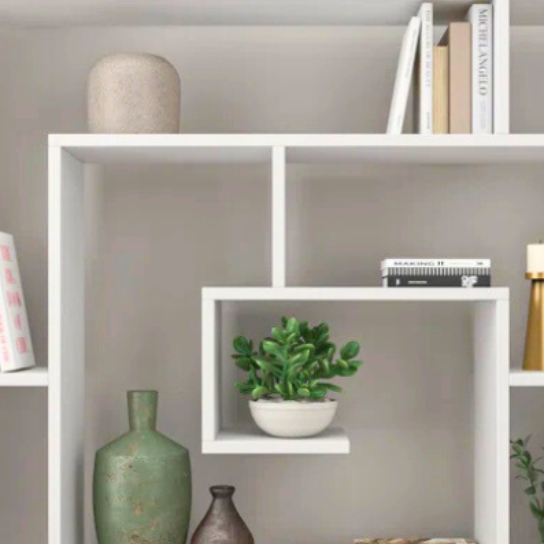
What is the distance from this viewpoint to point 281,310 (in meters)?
2.22

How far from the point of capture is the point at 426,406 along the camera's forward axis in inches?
87.5

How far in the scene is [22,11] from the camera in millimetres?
2073

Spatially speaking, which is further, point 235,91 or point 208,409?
point 235,91

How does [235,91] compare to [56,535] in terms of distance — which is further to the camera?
[235,91]

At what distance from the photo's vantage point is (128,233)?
2.25 metres

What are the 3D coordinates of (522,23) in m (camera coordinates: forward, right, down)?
(2.18, 0.49, -0.49)

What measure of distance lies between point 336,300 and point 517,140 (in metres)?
0.43

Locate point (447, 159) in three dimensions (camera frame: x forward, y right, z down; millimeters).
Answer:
(2106, 335, -214)

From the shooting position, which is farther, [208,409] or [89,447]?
[89,447]

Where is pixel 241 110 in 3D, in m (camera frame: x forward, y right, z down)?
(2.26, -0.06, -0.33)

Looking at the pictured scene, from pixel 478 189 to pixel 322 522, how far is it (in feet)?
2.46

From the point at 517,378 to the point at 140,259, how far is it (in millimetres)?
801

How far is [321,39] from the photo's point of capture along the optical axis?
2260mm

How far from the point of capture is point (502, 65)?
192cm

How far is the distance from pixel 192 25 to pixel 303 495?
973 millimetres

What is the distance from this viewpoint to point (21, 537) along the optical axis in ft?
7.32

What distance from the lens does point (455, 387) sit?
2.23 meters

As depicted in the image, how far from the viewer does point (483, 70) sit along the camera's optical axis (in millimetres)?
1946

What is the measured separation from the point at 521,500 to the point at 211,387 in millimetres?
726

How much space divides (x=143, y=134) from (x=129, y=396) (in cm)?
49
